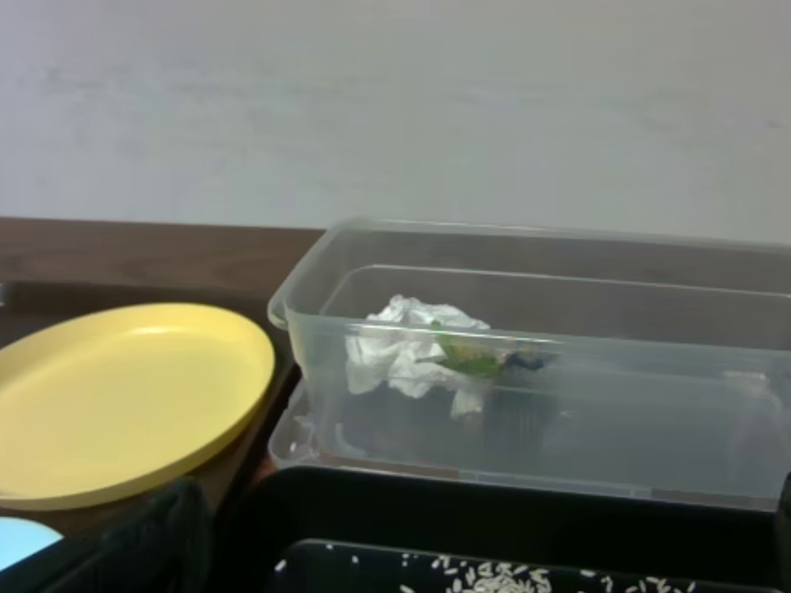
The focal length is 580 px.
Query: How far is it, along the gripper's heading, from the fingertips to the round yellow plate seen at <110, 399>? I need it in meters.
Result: 0.233 m.
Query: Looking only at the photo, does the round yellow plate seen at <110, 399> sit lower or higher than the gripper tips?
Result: Higher.
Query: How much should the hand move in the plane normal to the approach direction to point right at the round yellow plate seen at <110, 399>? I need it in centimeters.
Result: Left 23.7 cm, down 12.7 cm.
